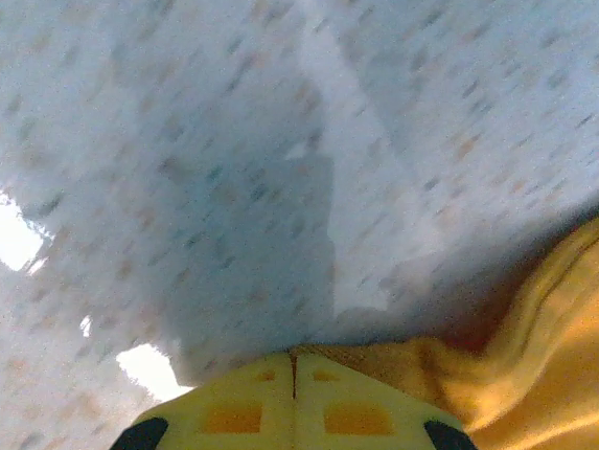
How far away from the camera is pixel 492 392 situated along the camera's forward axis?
95 millimetres

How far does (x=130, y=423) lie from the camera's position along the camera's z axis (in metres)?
0.091

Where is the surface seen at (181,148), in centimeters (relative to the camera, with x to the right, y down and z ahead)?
(-2.1, -1.4, 7.2)

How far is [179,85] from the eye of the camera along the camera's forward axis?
68 millimetres

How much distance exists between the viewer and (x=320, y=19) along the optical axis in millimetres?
69

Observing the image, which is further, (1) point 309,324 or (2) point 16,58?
(1) point 309,324

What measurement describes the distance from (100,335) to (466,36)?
92 mm

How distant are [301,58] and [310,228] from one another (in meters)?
0.032

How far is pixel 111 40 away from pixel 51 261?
41mm

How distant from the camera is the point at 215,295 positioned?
0.084m

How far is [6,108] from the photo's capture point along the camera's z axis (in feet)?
0.210

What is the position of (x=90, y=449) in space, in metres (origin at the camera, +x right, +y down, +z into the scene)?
(-0.048, 0.052, 0.092)

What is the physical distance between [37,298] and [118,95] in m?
0.042

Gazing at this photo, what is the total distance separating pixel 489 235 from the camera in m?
0.092

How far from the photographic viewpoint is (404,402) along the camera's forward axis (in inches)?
2.69

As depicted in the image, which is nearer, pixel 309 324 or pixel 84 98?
pixel 84 98

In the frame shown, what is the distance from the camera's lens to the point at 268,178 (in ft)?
0.253

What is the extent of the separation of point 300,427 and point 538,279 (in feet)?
0.221

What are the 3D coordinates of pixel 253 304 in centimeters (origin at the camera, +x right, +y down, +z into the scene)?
(-1.0, 1.7, 8.6)

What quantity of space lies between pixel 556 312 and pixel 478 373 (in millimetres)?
23

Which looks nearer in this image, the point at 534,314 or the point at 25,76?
the point at 25,76
